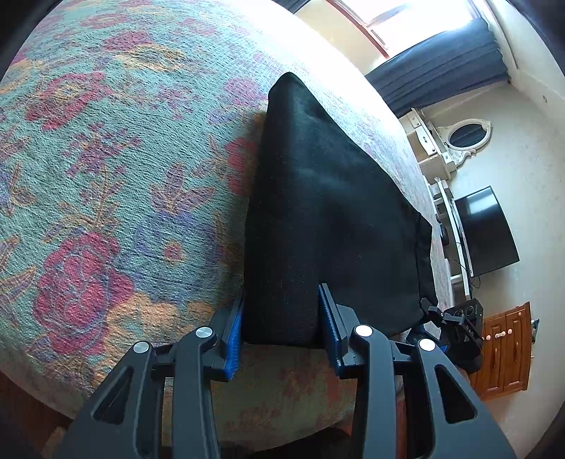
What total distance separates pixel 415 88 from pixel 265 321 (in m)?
3.425

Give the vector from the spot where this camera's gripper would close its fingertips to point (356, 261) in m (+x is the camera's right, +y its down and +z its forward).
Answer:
(0.060, -0.013, 0.038)

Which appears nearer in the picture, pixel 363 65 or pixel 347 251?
pixel 347 251

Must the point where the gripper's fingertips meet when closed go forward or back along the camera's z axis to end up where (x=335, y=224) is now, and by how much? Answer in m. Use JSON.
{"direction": "forward", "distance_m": 0.029}

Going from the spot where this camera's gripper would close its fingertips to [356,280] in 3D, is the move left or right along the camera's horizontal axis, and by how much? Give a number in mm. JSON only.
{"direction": "right", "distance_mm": 60}

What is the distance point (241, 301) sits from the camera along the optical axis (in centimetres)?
10.3

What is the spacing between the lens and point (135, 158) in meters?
0.114

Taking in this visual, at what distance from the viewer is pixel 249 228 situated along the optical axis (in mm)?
129

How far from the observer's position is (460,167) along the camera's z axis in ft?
5.934

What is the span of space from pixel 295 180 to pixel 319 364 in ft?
0.500

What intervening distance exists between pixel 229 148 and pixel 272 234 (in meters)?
0.099

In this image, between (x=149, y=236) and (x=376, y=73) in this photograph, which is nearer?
(x=149, y=236)

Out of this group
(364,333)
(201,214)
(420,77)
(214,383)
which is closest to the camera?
(364,333)

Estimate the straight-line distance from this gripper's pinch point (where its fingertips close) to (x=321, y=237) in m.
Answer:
0.043

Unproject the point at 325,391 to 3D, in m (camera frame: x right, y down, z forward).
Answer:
(0.039, 0.143, 0.158)

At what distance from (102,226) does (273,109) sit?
17.1 centimetres

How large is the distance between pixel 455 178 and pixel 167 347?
2.779 meters

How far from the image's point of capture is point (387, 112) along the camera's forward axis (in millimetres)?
1110

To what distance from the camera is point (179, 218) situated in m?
0.125

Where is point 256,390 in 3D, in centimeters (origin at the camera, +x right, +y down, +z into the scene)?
(-1.8, 10.6, 11.9)

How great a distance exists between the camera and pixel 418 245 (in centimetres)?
29.4

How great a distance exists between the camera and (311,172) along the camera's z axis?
0.155 m

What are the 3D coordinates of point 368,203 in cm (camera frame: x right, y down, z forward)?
(8.8, -3.3, 20.9)

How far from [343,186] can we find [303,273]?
0.345ft

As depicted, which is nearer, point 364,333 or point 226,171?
point 364,333

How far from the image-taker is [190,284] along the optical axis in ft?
0.385

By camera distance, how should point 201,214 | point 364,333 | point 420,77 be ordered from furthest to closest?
point 420,77
point 201,214
point 364,333
